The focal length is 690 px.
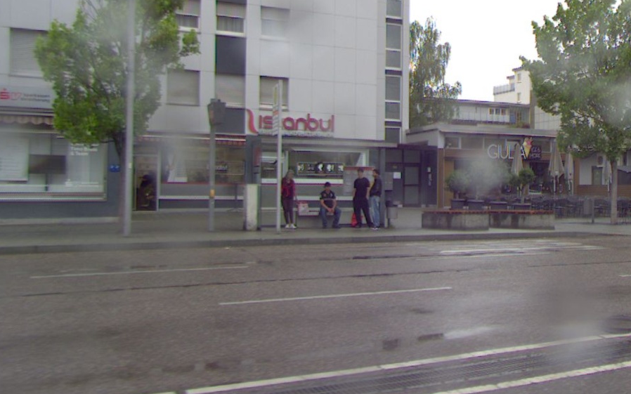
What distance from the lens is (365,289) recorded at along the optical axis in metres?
8.67

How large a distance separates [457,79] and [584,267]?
223 feet

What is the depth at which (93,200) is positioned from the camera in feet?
75.1

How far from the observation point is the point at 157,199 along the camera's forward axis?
28290 millimetres

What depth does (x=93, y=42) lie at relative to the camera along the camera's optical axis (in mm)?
17134

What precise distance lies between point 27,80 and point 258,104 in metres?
9.27

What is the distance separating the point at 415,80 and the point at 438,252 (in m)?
65.9

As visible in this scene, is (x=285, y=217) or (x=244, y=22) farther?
(x=244, y=22)

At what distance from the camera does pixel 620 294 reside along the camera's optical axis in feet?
25.8

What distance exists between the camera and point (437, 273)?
9.93m

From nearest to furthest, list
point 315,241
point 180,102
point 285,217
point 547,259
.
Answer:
point 547,259, point 315,241, point 285,217, point 180,102

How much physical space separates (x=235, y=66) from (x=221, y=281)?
2014 cm

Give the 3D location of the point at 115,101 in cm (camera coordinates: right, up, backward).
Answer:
(-453, 217, -1743)

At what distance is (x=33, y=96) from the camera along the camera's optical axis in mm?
22214

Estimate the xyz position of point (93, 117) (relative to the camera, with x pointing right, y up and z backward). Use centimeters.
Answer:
(-505, 181, -1757)

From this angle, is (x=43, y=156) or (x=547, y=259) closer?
(x=547, y=259)

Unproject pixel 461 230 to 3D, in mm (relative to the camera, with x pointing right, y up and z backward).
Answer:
(3481, -762, -16233)

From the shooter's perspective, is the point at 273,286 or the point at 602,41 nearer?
the point at 273,286

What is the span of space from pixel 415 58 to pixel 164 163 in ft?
172

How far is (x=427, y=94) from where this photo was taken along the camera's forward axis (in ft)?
248

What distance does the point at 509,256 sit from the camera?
466 inches

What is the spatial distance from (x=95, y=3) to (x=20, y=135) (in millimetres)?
6216

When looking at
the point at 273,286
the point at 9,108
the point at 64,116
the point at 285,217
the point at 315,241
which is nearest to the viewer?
the point at 273,286
